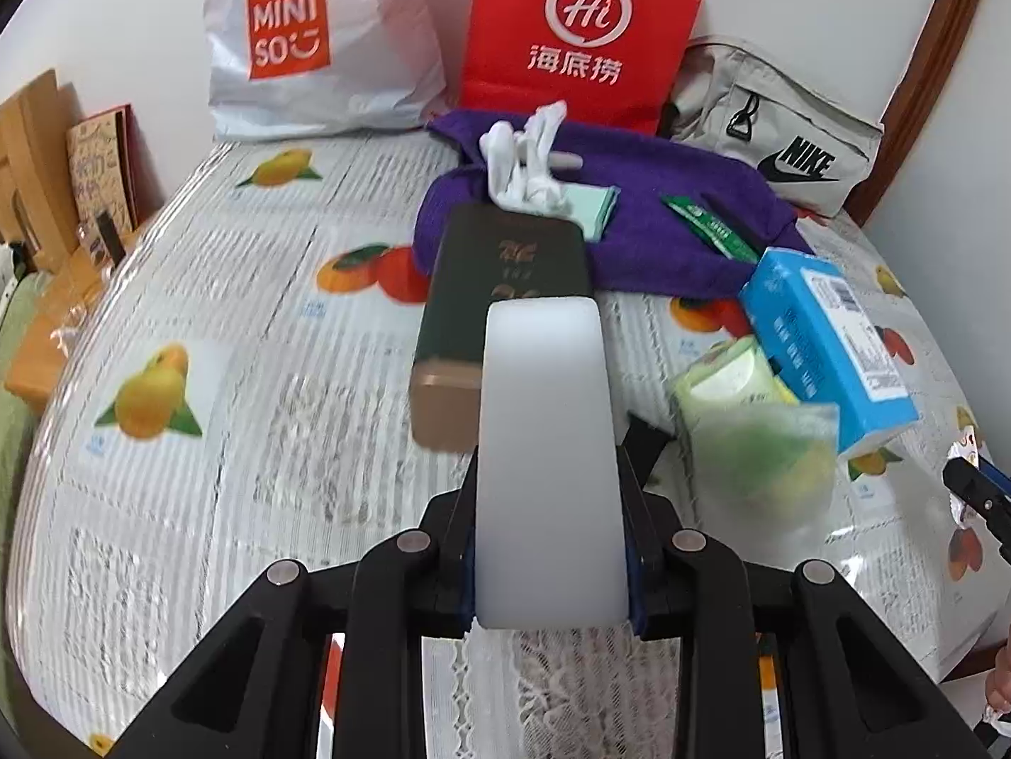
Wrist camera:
Right or left: which direction should I push the white plastic shopping bag seen at <317, 16> to widen its gap from the photo's centre line?
Answer:
Left.
Starting at the white foam block seen at <549, 561> in the picture, which direction, left or right, leads horizontally to the blue tissue pack?
Answer:
Right.
If you stood behind the lens, would the white foam block seen at <549, 561> be on your right compared to the blue tissue pack?
Answer:
No.
If the white foam block seen at <549, 561> and the blue tissue pack were towed in a line straight toward the camera, would the blue tissue pack be in front?
Answer:
No.
If a horizontal line swept up the image from its bottom edge, which would it touch first, the blue tissue pack or the white foam block seen at <549, 561>?
Answer:
The white foam block.
